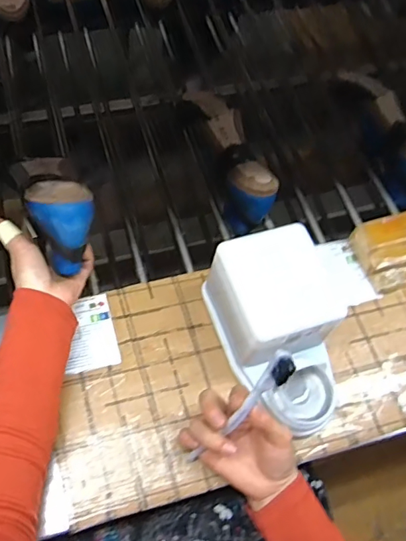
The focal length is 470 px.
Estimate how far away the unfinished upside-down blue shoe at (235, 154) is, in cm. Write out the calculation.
Edge pixels: (197, 87), (249, 232)
Real span across the view ≈ 22.3 cm
Span in pixels = √((249 - 197)² + (232 - 87)²) = 154 px
Distance from the camera = focal length × real span / span in pixels = 470 × 22.3 / 154 = 68.1 cm
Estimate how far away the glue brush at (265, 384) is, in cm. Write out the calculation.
Edge pixels: (289, 353), (195, 460)
Real span across the view ≈ 12.5 cm
Span in pixels = √((289 - 195)² + (460 - 353)²) = 142 px
Distance from the camera = focal length × real span / span in pixels = 470 × 12.5 / 142 = 41.4 cm
